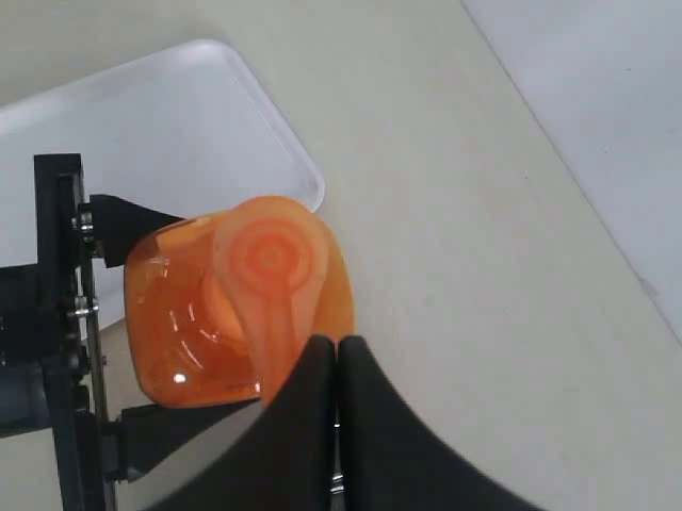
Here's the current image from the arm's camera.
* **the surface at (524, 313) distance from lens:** 46.3 centimetres
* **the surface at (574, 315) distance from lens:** 47.7 centimetres
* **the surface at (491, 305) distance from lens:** 45.8 centimetres
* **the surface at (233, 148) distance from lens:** 44.6 centimetres
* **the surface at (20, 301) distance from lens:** 21.1 centimetres
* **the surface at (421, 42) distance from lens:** 55.0 centimetres
